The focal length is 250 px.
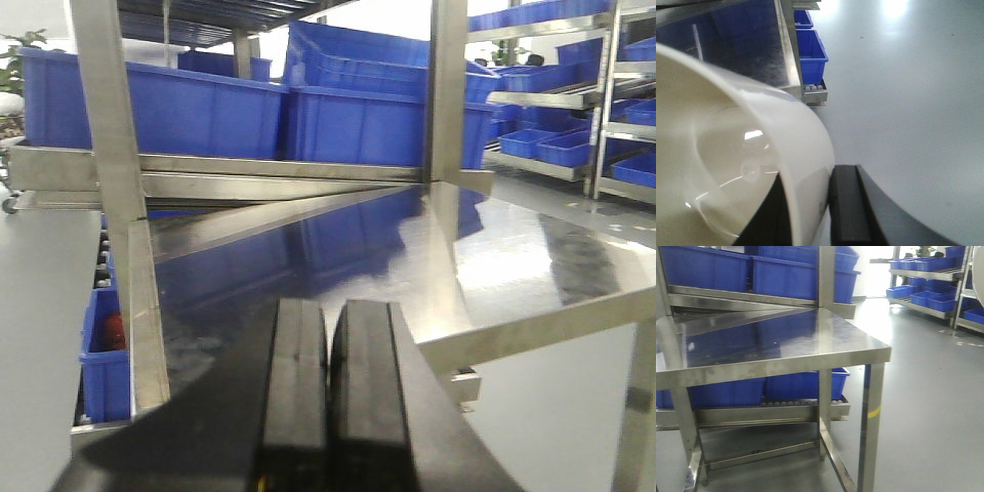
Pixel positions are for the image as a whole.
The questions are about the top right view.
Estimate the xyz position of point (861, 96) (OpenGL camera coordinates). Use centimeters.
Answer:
(26.7, 11.1, -159.5)

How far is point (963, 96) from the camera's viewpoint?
5.230ft

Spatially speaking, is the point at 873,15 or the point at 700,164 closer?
the point at 700,164

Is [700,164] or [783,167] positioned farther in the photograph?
[700,164]

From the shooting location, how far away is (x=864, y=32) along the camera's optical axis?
221.7 cm

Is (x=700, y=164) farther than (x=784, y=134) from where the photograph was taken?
Yes

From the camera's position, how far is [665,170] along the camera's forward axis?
0.155 metres

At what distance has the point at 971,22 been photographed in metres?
2.302

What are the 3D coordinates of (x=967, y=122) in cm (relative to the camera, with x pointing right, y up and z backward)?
(84.4, -4.6, -144.8)

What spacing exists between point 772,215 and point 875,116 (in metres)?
1.441

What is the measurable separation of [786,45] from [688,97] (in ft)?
1.587

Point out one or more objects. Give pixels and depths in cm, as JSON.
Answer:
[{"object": "white bin", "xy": [733, 148], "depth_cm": 16.6}, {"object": "grey floor", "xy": [902, 91], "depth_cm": 161.8}]

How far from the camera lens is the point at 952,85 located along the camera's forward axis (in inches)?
65.66

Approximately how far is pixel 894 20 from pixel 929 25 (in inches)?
12.10

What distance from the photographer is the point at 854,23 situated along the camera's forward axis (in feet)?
7.697

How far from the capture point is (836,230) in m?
0.080

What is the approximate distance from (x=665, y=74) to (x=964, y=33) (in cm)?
251.1

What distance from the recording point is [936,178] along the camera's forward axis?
1.218m
